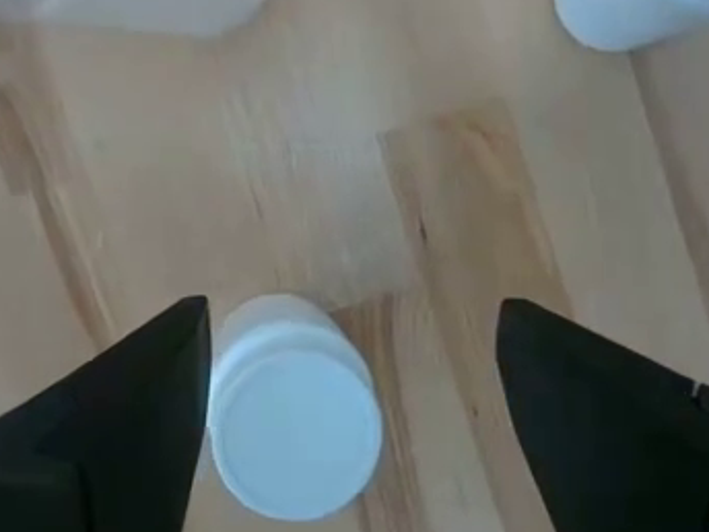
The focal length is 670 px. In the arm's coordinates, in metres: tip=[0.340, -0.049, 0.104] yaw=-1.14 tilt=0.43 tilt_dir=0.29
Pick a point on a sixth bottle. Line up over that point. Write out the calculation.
Sixth bottle: at (291, 427)
Going straight down, the gripper lands at: (307, 295)
Gap right in the image ≈ -0.008 m
Gap up in the image ≈ -0.028 m
Image right, in the arm's axes = (cos(yaw), sin(yaw)) = (cos(-1.14), sin(-1.14)) = (0.418, -0.909)
Image up, in the arm's axes = (-sin(yaw), cos(yaw)) = (0.909, 0.418)
Move = gap right · image right + gap up · image up = -0.008 · (0.418, -0.909) + (-0.028) · (0.909, 0.418) = (-0.029, -0.004) m
New position = tip + move = (0.340, -0.049) + (-0.029, -0.004) = (0.311, -0.053) m
Distance to move = √((-0.029)² + (-0.004)²) = 0.029 m
Already lined up (within 0.02 m)? 0.029 ≥ 0.02, so no
